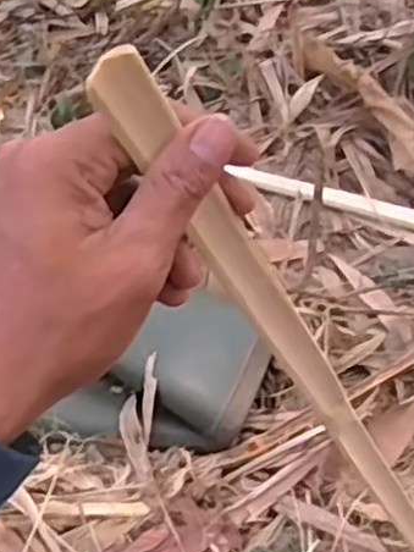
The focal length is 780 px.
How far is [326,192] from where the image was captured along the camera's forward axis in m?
0.972

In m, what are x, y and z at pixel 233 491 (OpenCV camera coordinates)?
(0.025, 0.204, 0.738)

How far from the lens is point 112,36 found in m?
1.134

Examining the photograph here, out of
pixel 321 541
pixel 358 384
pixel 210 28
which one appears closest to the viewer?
pixel 321 541

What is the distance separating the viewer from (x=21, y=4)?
1202 mm

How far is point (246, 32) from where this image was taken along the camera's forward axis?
44.30 inches

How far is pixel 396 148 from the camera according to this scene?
994mm

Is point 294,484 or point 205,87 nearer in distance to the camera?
point 294,484

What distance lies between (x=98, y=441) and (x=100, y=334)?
0.547 m

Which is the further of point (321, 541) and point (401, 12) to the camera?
point (401, 12)

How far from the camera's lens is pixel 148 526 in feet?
2.383

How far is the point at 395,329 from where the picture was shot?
33.86 inches

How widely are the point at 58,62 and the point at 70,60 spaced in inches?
0.96

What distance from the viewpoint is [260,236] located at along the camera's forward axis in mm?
955

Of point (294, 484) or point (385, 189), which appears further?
point (385, 189)

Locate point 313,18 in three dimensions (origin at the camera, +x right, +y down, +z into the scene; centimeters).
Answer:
(15.3, -37.1, 112.5)

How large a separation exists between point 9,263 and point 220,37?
0.939 meters

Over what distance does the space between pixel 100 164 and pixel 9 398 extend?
0.265 feet

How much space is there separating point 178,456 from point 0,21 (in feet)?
2.636

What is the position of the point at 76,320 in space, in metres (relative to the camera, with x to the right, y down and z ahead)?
(-0.041, 0.014, 0.243)

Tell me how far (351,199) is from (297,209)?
6.7cm

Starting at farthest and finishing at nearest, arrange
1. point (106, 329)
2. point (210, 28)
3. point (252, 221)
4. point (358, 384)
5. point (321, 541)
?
point (210, 28) > point (252, 221) > point (358, 384) > point (321, 541) > point (106, 329)

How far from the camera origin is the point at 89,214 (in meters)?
0.253
